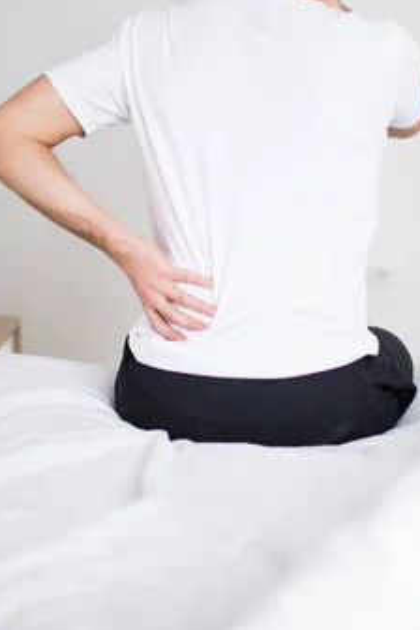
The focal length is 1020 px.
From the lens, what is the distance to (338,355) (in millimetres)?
1308

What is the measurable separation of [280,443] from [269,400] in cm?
6

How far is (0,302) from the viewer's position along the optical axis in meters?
3.13

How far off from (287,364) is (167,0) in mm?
2015

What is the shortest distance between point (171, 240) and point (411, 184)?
2360 mm

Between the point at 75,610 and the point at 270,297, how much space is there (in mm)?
538

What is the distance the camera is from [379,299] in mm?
3659

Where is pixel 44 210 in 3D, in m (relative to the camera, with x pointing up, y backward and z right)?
(0.14, -1.41, -0.23)

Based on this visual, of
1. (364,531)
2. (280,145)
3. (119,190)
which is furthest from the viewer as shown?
(119,190)

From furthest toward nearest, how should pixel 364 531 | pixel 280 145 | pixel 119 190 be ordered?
pixel 119 190 → pixel 280 145 → pixel 364 531

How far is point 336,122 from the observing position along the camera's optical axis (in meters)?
1.26

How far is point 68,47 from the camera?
9.85ft

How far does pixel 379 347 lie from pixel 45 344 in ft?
6.21

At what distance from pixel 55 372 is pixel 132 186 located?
5.25 ft

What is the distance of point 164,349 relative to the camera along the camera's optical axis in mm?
1321

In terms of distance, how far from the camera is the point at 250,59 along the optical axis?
126 cm

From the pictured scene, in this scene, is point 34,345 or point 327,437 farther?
point 34,345

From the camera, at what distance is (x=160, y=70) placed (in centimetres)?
128

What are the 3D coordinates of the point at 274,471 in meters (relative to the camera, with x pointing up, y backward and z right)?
(-0.17, -1.13, 0.07)

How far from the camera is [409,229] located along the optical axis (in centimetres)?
360

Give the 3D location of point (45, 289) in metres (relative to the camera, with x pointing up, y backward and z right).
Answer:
(0.08, -3.14, -0.50)

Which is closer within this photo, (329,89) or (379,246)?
(329,89)

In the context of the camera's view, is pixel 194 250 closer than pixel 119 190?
Yes
